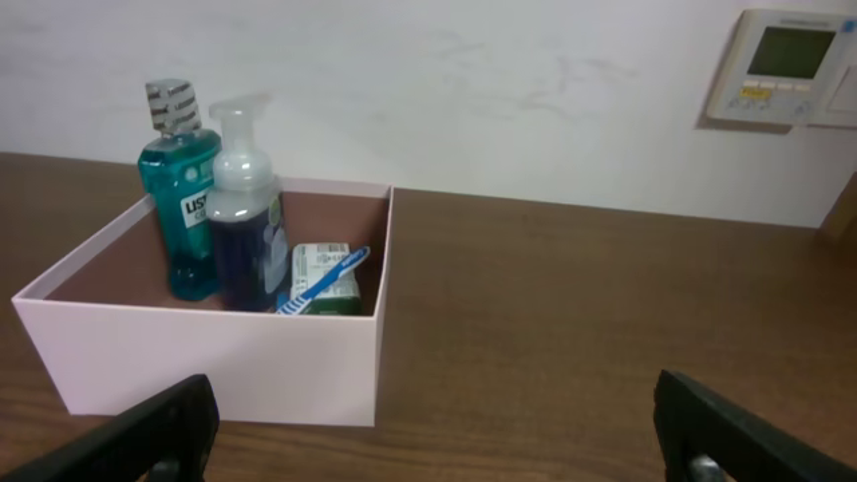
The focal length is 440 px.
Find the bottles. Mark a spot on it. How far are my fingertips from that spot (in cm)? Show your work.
Where the fingertips would meet: at (423, 399), depth ≈ 9.5 cm
Bottles: at (181, 202), depth ≈ 32.9 cm
Forward = object depth − fingertip depth = 32.9 − 9.5 = 23.4 cm
Right of the fingertips ≈ -18.5 cm
Down from the fingertips ≈ -6.3 cm
Distance = √(forward² + right² + down²) = √(23.4² + (-18.5)² + (-6.3)²) = 30.5 cm
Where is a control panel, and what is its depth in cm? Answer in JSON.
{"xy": [782, 66], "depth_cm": 51.3}
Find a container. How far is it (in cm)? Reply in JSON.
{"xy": [214, 355], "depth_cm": 24.5}
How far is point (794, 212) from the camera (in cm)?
62.3
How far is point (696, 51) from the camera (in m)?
0.522
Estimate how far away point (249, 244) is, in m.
0.331
